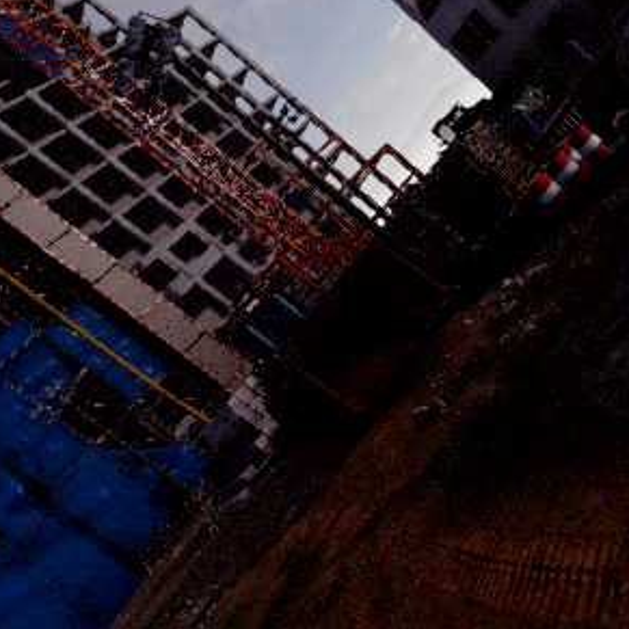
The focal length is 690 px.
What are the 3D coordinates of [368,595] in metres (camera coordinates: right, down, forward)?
(0.76, 3.59, 8.84)

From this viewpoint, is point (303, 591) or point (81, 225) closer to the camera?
point (303, 591)

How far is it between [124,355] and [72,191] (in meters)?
16.0

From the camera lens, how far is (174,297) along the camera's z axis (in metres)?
59.9

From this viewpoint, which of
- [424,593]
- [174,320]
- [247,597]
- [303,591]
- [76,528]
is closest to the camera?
[424,593]

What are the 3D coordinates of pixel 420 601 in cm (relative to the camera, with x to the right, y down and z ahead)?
(118, 309, 731)

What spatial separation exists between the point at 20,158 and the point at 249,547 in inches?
1962

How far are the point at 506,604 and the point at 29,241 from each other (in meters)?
54.3

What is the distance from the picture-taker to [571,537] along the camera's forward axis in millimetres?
5476

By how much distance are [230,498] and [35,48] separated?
2095 inches

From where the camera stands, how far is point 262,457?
29135 mm

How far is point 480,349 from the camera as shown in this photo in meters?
11.7

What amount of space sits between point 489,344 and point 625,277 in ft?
13.3

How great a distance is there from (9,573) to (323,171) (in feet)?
161

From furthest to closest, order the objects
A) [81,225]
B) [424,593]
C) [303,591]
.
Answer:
[81,225] → [303,591] → [424,593]

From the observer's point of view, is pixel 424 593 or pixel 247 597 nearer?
pixel 424 593

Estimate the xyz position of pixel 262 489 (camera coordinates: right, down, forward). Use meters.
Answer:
(-1.58, 6.34, 25.89)

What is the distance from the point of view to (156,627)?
24.4 m

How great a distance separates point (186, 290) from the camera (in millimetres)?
60774

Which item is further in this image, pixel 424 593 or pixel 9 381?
pixel 9 381

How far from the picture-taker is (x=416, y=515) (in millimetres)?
9222

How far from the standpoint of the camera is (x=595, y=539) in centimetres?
507

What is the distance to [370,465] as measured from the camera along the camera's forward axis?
13.5 metres
